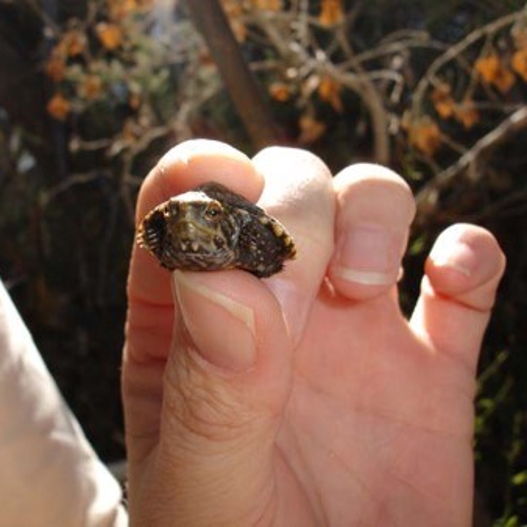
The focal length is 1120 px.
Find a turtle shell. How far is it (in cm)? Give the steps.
Position in the image: (215, 233)
Endpoints: (141, 223), (295, 247)
Apparent size = sqrt((295 - 141)^2 + (247 - 223)^2) = 156 px
Physical size: about 2.6 cm
Depth = focal length * physical size / apparent size = 1120 * 2.6 / 156 = 18.7 cm
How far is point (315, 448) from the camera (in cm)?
23.7
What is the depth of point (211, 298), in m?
0.186
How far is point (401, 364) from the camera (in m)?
0.248
